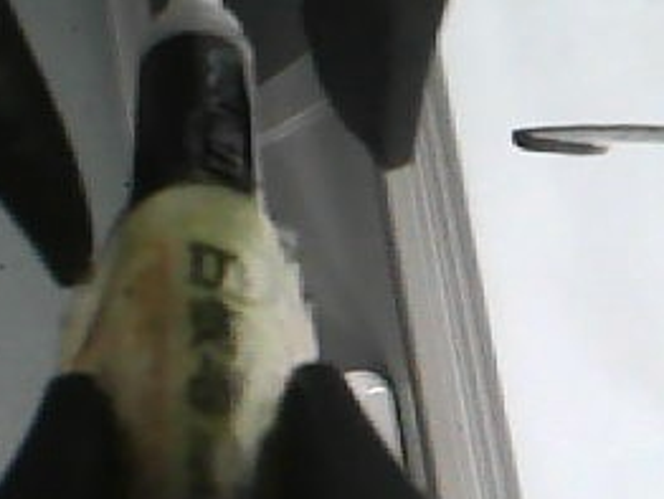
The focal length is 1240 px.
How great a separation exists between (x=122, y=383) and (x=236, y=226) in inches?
0.85

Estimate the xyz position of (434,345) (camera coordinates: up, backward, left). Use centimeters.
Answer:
(-2.1, -28.4, -2.2)

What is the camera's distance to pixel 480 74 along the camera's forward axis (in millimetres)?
279

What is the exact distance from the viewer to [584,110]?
26.7 centimetres

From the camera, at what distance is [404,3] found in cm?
12.6

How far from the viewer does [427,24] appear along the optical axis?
12.9 cm

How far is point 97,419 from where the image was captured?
0.340ft

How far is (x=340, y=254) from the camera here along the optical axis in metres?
0.45

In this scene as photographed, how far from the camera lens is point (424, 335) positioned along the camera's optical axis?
0.28m

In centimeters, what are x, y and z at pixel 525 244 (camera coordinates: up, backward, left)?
(0.1, -27.6, -4.1)

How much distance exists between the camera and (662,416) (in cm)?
26.4

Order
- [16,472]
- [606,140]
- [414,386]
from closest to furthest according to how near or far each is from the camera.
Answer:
[16,472]
[606,140]
[414,386]

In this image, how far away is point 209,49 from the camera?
144mm

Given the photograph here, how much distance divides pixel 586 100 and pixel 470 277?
0.153ft

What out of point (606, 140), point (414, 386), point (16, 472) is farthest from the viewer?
point (414, 386)

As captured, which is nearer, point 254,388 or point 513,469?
point 254,388

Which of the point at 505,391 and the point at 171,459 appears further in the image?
the point at 505,391

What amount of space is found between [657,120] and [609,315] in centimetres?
4.1

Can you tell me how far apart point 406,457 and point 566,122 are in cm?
18.2

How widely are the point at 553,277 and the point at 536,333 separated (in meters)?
0.01

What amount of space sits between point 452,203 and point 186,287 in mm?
173

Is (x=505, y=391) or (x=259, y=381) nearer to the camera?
(x=259, y=381)

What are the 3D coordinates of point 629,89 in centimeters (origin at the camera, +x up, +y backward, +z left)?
(3.3, -26.3, -6.1)
